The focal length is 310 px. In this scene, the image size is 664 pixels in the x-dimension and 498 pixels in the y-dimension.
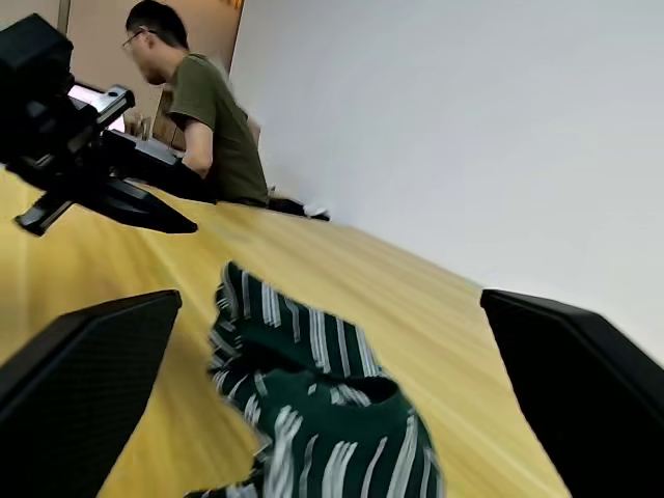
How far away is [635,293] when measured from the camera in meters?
0.614

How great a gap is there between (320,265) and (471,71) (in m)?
0.686

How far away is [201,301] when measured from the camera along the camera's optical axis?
1.080 ft

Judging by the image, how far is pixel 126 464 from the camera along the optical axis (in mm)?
163

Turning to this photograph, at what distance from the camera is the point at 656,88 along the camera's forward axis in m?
0.564

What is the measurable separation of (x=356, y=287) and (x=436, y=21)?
2.771 ft

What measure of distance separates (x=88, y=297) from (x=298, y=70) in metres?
1.311

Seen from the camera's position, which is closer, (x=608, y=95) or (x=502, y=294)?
(x=502, y=294)

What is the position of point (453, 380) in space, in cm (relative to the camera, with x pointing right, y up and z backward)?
(13.0, -12.0, -33.4)

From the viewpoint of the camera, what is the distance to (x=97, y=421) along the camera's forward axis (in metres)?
0.061

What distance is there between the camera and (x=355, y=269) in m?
0.594

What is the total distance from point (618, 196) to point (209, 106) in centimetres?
102.6

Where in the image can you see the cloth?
(310, 416)

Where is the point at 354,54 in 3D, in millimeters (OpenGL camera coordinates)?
(79, 728, -1085)

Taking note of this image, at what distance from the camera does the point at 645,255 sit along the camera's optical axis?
598mm

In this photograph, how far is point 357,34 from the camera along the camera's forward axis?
1.072 metres

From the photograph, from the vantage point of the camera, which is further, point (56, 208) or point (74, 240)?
point (74, 240)

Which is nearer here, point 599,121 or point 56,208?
point 56,208
